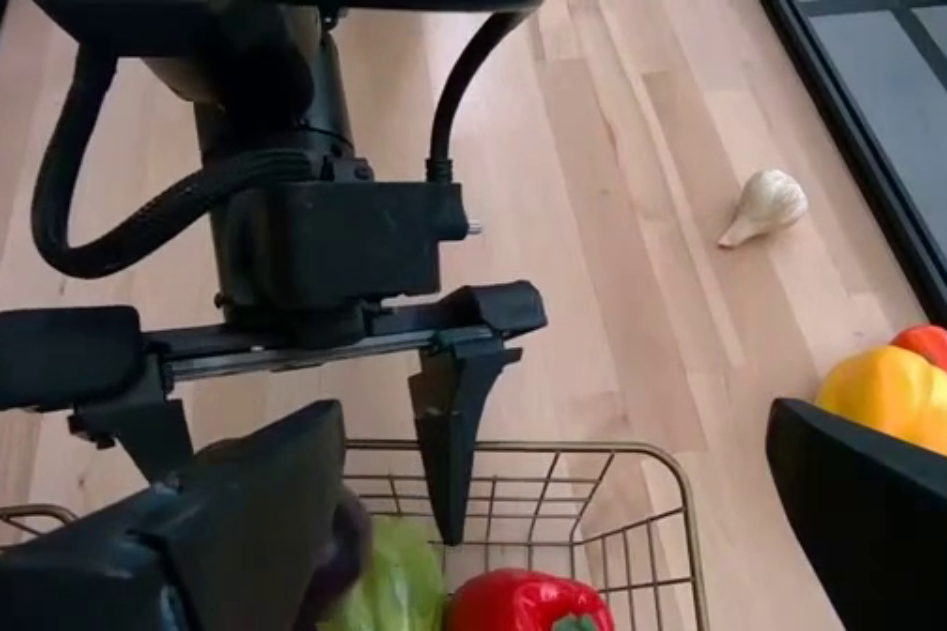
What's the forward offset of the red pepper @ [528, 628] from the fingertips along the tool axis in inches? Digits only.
4.5
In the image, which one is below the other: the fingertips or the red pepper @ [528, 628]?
the red pepper @ [528, 628]
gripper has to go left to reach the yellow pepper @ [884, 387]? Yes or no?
no
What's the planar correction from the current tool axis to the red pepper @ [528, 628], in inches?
right 0.2, down 6.3
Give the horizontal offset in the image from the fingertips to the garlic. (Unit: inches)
right 7.5
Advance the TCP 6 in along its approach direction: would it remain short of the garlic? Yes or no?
yes
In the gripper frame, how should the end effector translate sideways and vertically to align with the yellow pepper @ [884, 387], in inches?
right 8.4, down 3.6
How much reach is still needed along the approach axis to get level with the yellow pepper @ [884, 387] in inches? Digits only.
8.7
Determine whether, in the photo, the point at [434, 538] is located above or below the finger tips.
below
